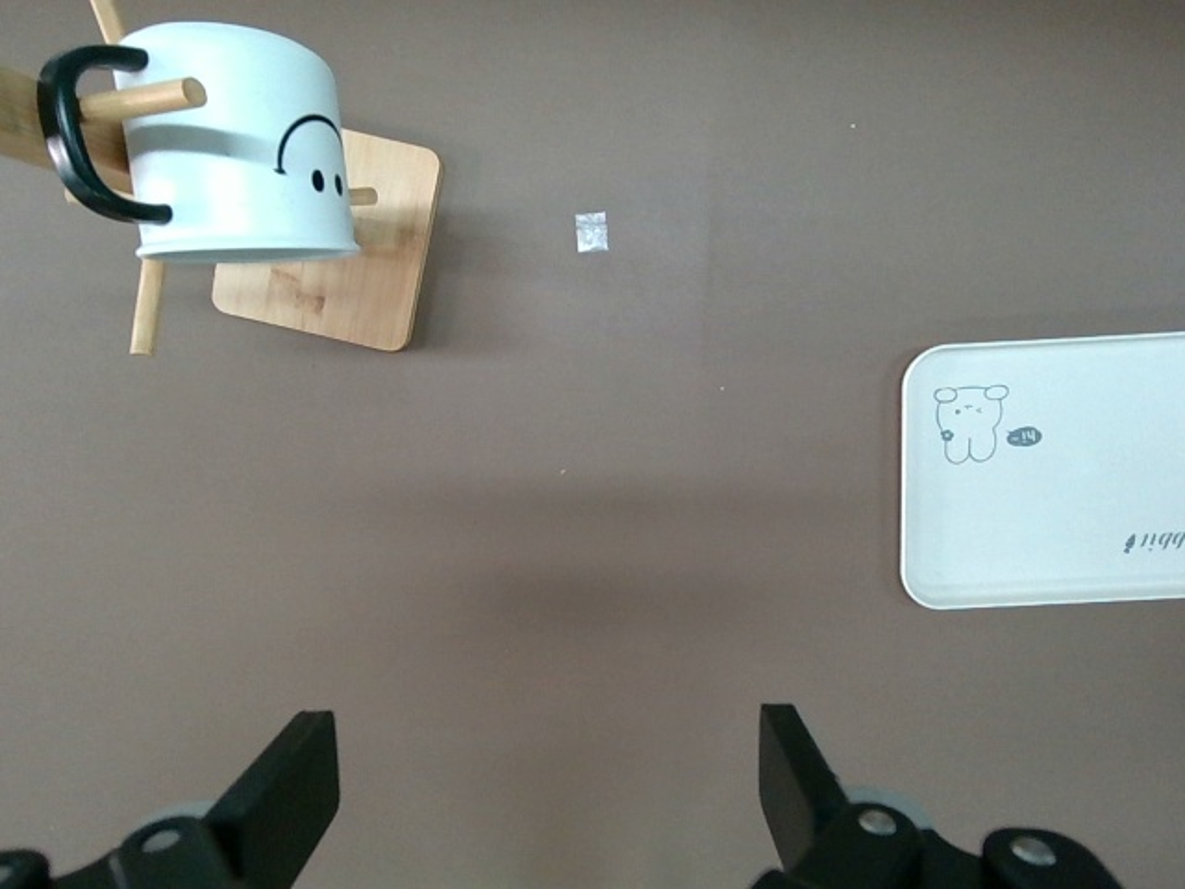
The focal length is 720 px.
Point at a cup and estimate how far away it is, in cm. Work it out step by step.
Location: (241, 175)
Edge pixels: (51, 154), (341, 134)
Size in the image = √((341 - 51)² + (154 - 134)²) = 291 px
Actual size ≈ 11.1 cm
Distance = focal length · actual size / size in the image = 720 · 11.1 / 291 = 27.5 cm
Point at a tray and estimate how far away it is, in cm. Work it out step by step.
Location: (1043, 445)
Edge pixels: (1042, 341), (1042, 602)
Size in the image = 602 - 341 = 261 px
Actual size ≈ 21.8 cm
Distance = focal length · actual size / size in the image = 720 · 21.8 / 261 = 60.1 cm
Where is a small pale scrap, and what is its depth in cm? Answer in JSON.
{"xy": [589, 223], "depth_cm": 56.6}
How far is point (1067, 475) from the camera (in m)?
0.584
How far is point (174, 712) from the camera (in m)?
0.638
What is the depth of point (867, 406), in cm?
58.2
